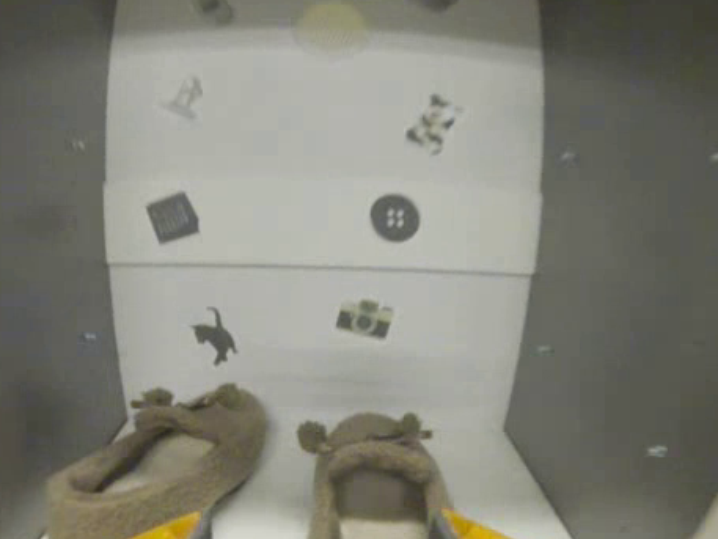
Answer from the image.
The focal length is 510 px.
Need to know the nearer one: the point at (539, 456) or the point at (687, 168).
the point at (687, 168)
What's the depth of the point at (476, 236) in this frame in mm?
about 396 mm
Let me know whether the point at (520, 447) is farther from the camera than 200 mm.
yes
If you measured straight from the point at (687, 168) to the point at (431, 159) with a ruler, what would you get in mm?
about 208 mm
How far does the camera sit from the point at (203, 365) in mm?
about 397 mm
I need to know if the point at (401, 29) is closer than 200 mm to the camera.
no
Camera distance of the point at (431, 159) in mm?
about 388 mm
